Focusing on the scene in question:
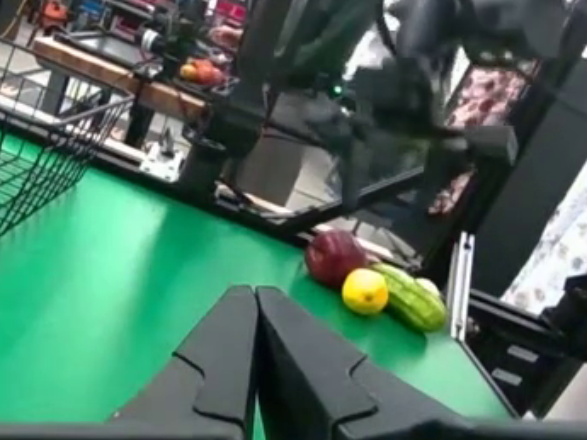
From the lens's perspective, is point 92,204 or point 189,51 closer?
point 92,204

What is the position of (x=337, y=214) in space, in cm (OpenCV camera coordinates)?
(5.7, -0.7, 77.1)

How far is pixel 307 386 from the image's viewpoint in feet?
0.231

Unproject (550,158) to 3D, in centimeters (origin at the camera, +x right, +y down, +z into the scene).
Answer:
(140.4, -34.1, 329.2)

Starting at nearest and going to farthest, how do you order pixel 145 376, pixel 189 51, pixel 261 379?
pixel 261 379 → pixel 145 376 → pixel 189 51

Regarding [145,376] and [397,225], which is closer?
[145,376]

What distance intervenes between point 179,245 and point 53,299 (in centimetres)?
21.3

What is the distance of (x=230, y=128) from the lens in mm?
720

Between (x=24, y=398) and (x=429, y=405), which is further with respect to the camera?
(x=24, y=398)

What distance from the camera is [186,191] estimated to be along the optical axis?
742 millimetres

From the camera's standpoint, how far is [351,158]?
546 millimetres

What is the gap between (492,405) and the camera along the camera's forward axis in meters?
0.579

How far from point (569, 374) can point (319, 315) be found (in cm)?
50.1

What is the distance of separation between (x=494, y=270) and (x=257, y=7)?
3.060m

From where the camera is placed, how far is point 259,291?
0.102 meters

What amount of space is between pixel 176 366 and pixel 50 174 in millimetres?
568

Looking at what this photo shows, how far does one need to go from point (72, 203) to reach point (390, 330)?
1.247 ft

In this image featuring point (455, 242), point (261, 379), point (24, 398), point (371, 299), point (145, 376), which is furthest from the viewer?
point (455, 242)

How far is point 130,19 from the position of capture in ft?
9.328

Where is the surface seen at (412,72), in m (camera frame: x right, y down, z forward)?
(0.097, -0.124, 0.479)

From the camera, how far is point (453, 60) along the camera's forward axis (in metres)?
0.502

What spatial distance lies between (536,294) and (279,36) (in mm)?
2778

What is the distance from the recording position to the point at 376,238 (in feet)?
2.763
